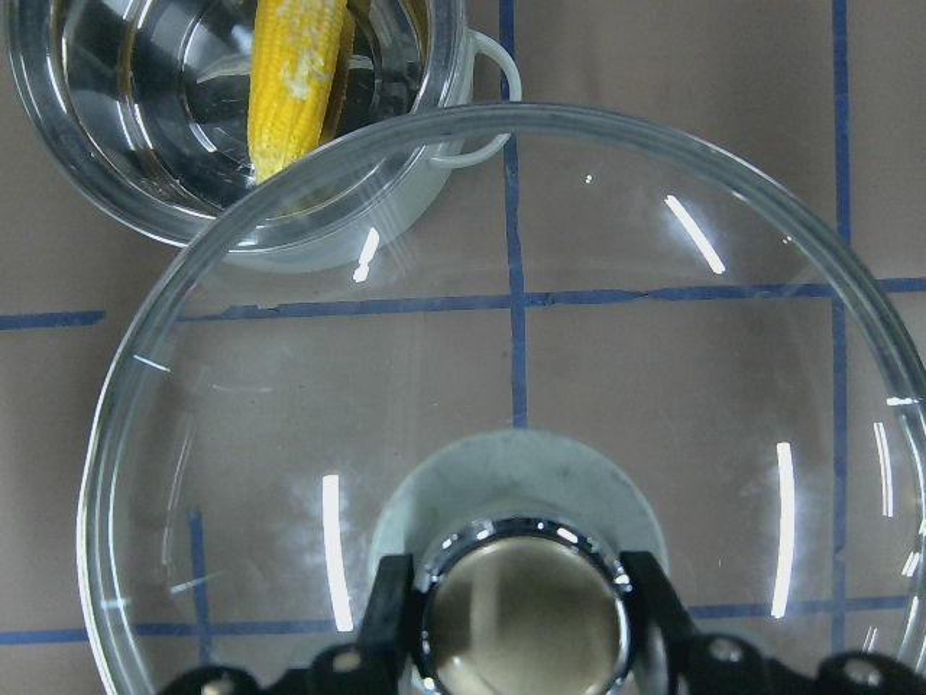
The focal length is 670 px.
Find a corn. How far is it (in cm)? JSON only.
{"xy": [297, 32], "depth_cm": 38.0}
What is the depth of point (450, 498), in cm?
15.8
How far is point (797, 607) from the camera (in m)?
0.50
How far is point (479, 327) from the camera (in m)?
0.49
